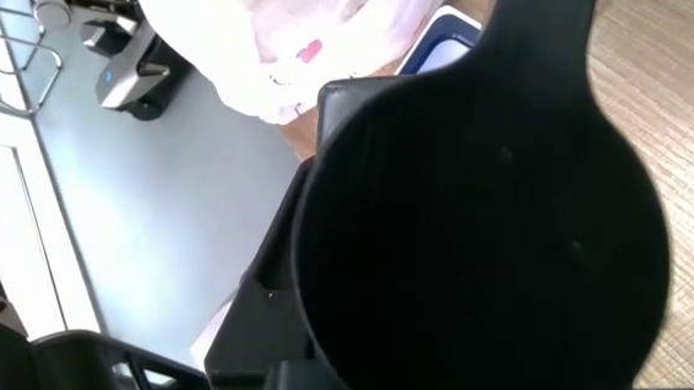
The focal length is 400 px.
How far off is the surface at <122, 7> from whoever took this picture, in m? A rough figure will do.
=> 1.6 metres
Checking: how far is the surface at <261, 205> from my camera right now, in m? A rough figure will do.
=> 1.4 metres
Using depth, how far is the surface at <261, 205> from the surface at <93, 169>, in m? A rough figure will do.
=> 1.3 metres
